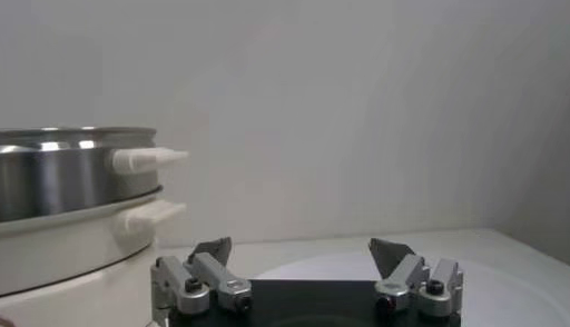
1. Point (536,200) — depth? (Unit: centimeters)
About 71.2 cm.
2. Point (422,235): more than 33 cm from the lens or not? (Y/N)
Y.
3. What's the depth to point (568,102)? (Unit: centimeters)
About 69.3 cm.
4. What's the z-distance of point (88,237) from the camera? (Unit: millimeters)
About 321 mm.
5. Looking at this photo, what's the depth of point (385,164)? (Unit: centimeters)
About 70.6 cm.
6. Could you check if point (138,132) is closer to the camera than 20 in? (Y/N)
Y.
